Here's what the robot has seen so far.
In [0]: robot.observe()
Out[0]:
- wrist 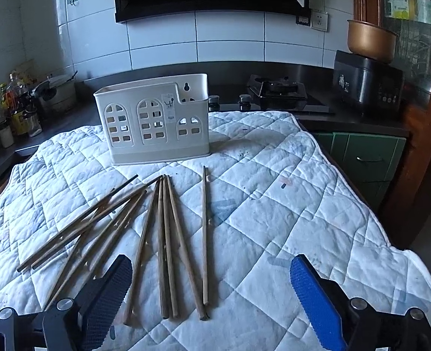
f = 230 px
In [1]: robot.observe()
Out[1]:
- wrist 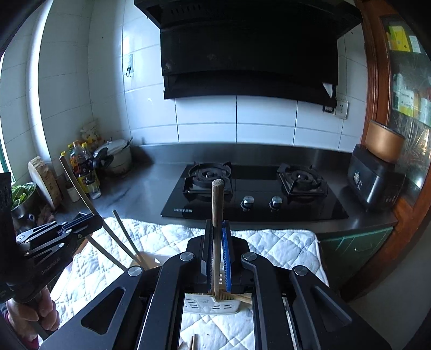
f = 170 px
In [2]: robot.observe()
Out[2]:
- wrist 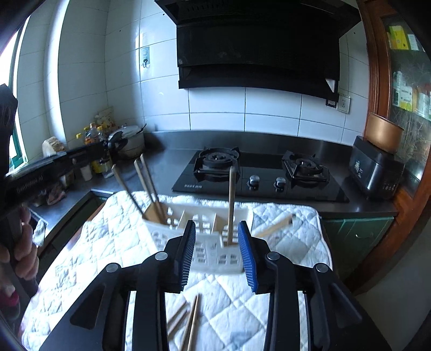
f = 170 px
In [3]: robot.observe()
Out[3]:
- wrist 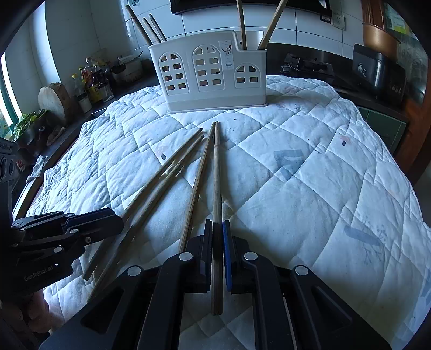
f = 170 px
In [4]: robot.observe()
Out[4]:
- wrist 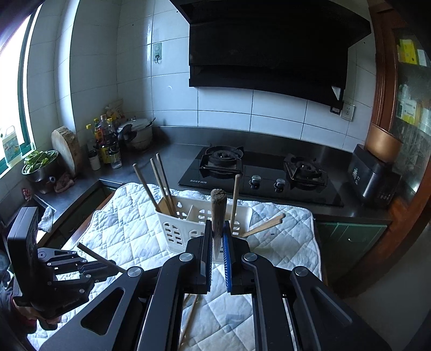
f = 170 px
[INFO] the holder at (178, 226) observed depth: 321mm
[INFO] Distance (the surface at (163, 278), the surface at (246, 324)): 315mm
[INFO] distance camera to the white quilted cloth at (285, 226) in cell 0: 273mm
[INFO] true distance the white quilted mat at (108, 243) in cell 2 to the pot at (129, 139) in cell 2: 666mm
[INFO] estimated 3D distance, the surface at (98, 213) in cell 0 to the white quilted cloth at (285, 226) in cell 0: 257mm
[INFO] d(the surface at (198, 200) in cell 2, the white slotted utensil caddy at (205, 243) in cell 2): 282mm
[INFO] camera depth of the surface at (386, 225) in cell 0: 889mm
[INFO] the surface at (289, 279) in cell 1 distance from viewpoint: 63mm
